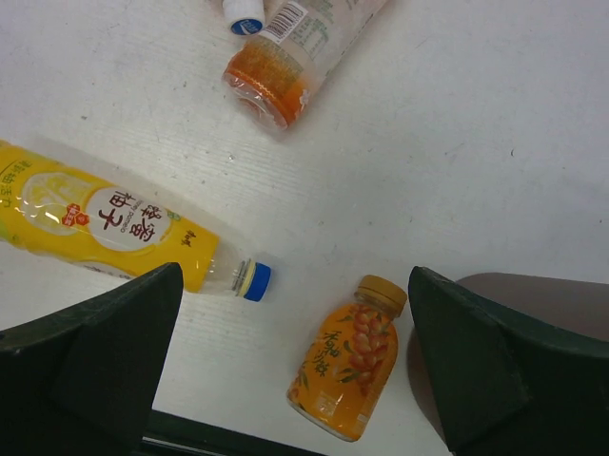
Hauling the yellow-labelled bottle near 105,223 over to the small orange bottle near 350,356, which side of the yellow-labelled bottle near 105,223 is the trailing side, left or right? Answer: left
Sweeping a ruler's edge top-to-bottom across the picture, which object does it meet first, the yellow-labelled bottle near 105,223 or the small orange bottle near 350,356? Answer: the yellow-labelled bottle
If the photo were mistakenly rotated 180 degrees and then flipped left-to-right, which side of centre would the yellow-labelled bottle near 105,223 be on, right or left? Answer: left
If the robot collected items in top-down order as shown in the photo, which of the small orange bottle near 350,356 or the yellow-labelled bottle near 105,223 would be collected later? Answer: the small orange bottle
